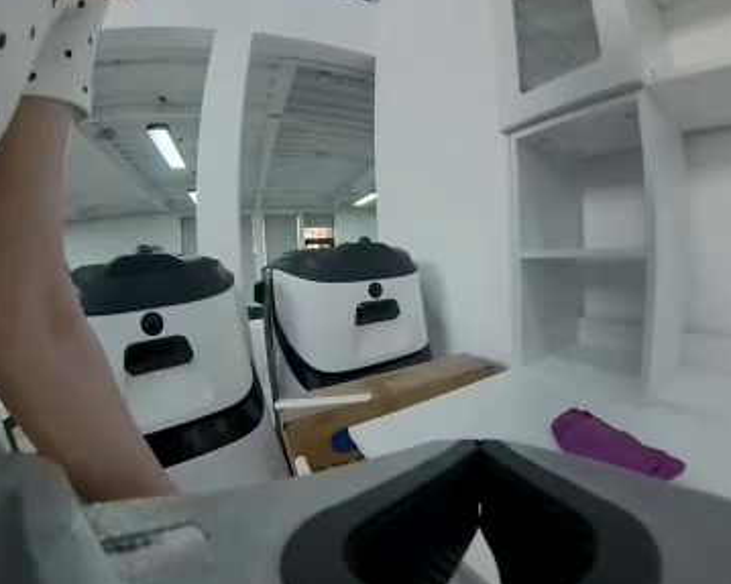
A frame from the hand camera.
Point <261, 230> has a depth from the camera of 6.9m.
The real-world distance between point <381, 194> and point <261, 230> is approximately 5.6m.
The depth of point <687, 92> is 0.2m.
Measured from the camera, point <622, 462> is 0.2m away.
